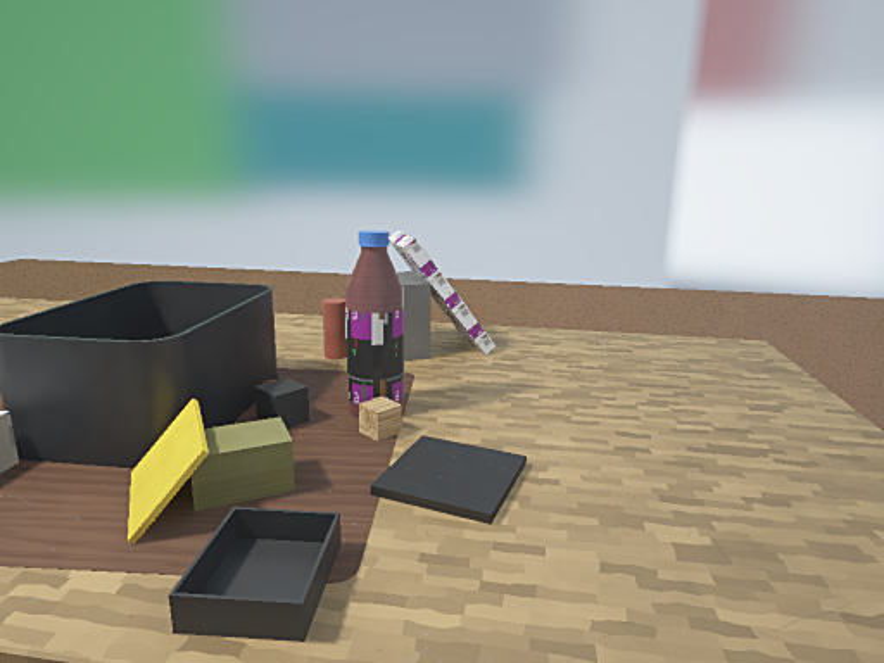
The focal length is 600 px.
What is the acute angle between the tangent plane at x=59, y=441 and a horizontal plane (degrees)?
90
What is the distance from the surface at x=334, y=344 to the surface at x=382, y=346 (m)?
0.215
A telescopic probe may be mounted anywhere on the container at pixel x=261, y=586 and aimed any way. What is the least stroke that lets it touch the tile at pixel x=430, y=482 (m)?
0.063
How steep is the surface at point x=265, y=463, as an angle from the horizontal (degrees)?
90
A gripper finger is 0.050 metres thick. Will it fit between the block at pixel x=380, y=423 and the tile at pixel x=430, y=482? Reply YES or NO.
NO
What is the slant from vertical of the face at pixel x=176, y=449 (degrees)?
42
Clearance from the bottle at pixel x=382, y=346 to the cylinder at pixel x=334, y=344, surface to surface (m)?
0.148
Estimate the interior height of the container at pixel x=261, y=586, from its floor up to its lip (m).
0.022
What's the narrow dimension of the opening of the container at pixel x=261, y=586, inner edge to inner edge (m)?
0.068
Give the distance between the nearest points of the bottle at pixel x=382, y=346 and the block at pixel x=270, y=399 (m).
0.042
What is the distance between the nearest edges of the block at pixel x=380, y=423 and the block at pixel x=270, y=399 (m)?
0.057
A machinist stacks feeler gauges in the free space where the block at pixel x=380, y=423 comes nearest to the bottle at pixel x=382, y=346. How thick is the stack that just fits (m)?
0.009
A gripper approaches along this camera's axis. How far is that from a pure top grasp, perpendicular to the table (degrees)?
75
